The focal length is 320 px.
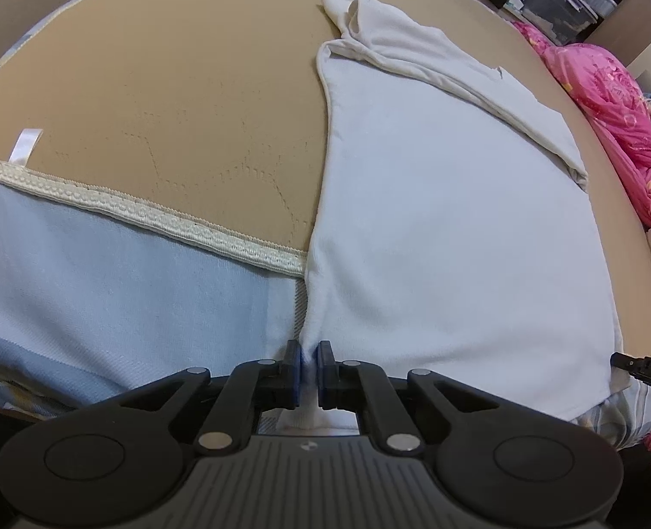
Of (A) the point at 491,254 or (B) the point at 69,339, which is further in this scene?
(A) the point at 491,254

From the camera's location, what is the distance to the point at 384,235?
0.686 ft

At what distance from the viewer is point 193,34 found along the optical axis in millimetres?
242

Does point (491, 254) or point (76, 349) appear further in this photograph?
point (491, 254)

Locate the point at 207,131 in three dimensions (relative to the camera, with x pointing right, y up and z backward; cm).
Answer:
(-8.1, 9.3, -19.9)

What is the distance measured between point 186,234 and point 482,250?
221 millimetres

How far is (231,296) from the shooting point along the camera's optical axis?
0.162 metres

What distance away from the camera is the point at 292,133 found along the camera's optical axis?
22.3 centimetres

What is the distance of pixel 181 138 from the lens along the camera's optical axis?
7.48 inches

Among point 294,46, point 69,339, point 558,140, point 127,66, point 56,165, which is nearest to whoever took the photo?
point 69,339

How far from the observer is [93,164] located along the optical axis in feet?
0.519

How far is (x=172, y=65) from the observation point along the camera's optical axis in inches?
8.51

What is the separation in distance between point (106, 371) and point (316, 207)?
0.155 metres

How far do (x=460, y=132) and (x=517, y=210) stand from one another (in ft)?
0.330

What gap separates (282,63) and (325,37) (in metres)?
0.097

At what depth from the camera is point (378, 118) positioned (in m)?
0.256

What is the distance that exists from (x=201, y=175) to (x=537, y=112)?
0.517m

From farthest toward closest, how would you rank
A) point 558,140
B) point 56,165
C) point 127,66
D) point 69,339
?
1. point 558,140
2. point 127,66
3. point 56,165
4. point 69,339

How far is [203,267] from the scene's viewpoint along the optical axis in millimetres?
161

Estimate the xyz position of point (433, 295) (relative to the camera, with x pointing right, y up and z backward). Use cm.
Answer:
(6.9, -2.0, -19.6)

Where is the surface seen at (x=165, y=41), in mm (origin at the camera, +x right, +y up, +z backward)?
(-149, 215, -225)

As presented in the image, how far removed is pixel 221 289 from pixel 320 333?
0.185ft

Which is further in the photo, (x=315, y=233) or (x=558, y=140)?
(x=558, y=140)
